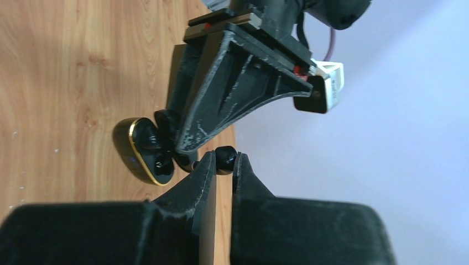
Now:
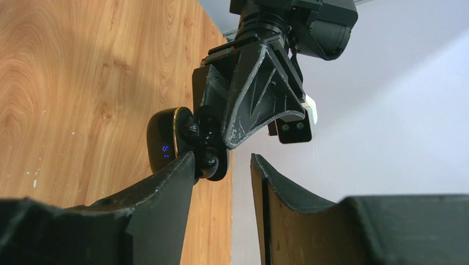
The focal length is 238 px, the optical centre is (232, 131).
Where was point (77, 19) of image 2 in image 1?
[33, 12]
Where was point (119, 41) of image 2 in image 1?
[90, 32]
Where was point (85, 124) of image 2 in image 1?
[68, 137]
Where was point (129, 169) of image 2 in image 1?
[127, 176]
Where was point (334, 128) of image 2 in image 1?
[340, 96]
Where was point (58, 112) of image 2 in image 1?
[33, 130]
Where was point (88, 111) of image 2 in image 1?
[69, 122]
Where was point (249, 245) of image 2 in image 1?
hidden
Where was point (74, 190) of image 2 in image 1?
hidden
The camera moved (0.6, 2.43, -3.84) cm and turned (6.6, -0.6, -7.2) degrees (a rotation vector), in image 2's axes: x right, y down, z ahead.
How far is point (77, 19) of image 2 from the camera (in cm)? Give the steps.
Match in image 1: (33, 12)
Lens distortion: small
With the camera's turn undone = (33, 12) rotated by (-6.6, 0.6, 7.2) degrees = (61, 23)
Disparity in x = 61 - 77 = -16 px
Pixels from centre = 61 - 232 = -171 px
Depth = (focal length · move right - pixels from centre · move ahead) / disparity = (238 · 0.6 - (-171) · (-3.84)) / (-16) = (142.8 - 656.64) / (-16) = -513.84 / (-16) = 32.1 cm
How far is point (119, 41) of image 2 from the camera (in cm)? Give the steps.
Match in image 1: (90, 32)
Lens distortion: small
With the camera's turn undone = (90, 32) rotated by (-6.6, 0.6, 7.2) degrees = (111, 47)
Disparity in x = 111 - 119 = -8 px, too small to triangulate
Estimated depth ≈ 38.2 cm
